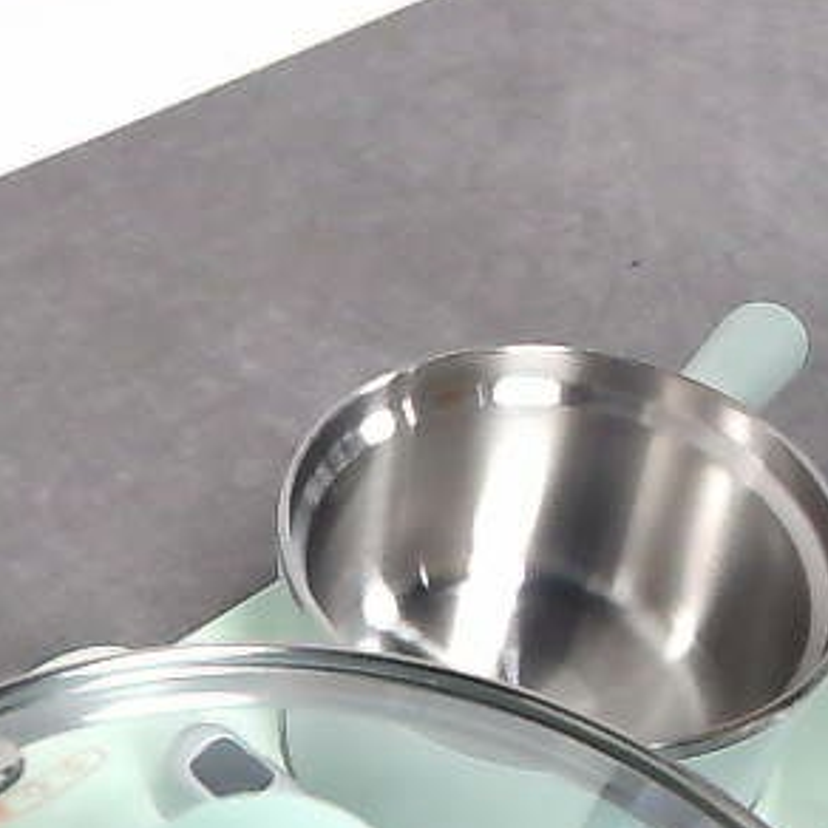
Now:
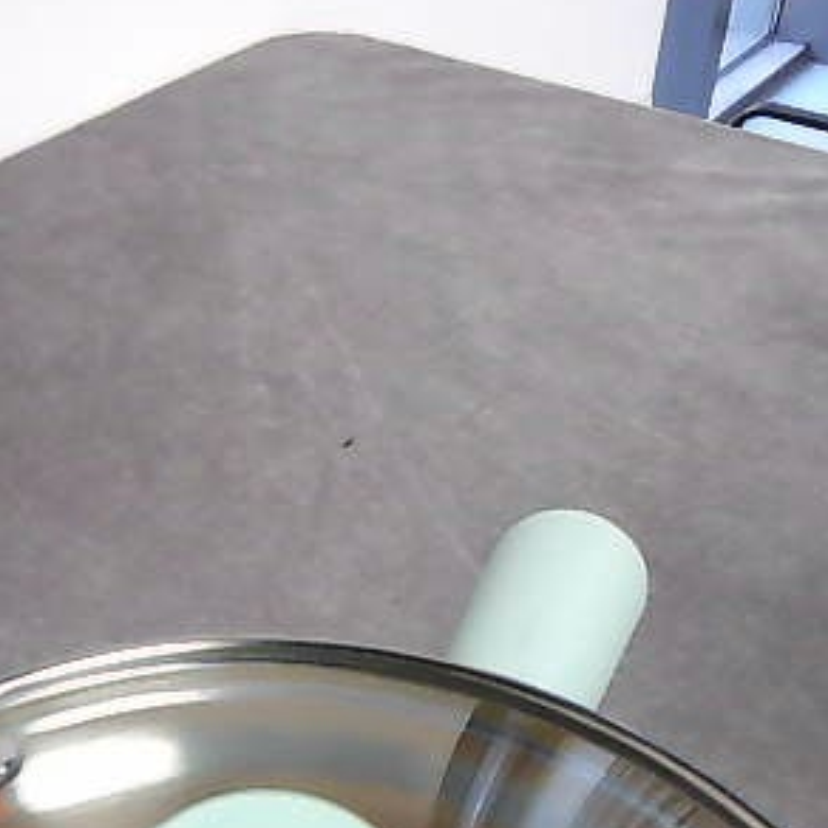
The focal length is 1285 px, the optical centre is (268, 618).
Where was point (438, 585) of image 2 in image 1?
[681, 368]
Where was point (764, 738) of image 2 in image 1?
out of view
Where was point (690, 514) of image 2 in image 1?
out of view
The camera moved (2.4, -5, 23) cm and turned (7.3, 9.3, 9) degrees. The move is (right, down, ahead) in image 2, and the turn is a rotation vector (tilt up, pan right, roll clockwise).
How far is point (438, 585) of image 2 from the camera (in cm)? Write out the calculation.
Match in image 1: (681, 368)
Lens distortion: small
Without the rotation = (681, 368) rotated by (-7.3, -9.3, -9) degrees = (427, 498)
Shift in y = 498 − 585 = -87 px
Pixels from centre = 498 − 618 = -120 px
Depth = (focal length × move down − pixels from centre × move ahead) / shift = (1285 × (-5) − (-120) × 23) / (-87) = (-6425 − (-2760)) / (-87) = -3665 / (-87) = 42.1 cm
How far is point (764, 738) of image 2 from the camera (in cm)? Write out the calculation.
Match in image 1: out of view, so can't triangulate
Depth by eye ≈ 37.8 cm
